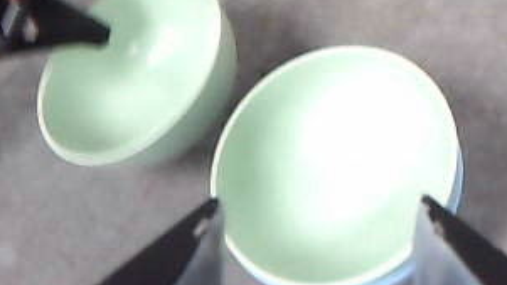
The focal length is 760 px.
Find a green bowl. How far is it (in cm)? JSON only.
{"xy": [142, 96], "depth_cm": 52.6}
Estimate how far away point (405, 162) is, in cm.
42.4
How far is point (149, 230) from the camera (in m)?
0.48
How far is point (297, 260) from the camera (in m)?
0.40
